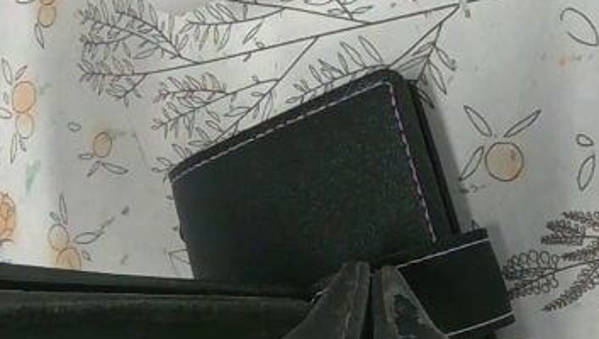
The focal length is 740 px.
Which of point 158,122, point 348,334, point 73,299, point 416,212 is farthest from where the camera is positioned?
point 158,122

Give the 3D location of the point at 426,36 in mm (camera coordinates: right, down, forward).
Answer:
(31, -32, 176)

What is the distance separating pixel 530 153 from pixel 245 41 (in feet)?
0.285

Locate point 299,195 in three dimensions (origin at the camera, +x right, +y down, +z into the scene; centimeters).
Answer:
(0.0, 0.6, 17.4)

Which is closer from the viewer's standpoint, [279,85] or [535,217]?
[535,217]

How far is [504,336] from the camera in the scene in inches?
6.39

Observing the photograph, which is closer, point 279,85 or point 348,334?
point 348,334

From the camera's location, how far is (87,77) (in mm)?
243

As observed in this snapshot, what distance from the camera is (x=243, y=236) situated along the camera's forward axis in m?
0.183

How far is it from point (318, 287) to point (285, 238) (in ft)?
0.049

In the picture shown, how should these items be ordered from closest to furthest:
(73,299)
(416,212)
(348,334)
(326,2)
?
1. (348,334)
2. (73,299)
3. (416,212)
4. (326,2)

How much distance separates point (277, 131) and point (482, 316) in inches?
2.54

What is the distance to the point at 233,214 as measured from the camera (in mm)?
185

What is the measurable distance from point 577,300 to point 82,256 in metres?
0.158

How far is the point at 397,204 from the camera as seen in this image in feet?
0.524

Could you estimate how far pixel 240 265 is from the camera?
0.184 metres

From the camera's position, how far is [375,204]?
0.163 meters

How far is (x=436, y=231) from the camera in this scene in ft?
0.511

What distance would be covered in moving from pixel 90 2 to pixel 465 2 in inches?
5.07

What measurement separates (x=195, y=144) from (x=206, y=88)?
16 millimetres

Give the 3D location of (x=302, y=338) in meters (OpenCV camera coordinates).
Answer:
(0.001, 0.024, 0.102)

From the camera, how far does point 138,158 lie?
22.9 centimetres

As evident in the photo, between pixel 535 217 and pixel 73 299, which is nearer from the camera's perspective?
pixel 73 299
